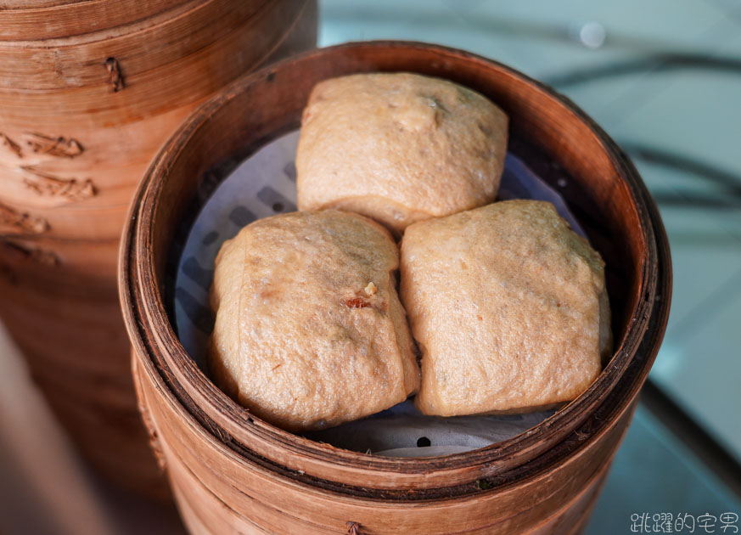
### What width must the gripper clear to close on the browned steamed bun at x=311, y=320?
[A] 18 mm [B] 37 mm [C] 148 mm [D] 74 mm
D

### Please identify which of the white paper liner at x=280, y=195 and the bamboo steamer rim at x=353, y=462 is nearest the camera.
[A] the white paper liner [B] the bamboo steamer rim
B

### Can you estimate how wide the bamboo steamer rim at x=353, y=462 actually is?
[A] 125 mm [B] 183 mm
B

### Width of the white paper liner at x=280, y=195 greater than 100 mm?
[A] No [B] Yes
B

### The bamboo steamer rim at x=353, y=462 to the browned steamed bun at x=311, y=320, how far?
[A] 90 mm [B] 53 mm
B

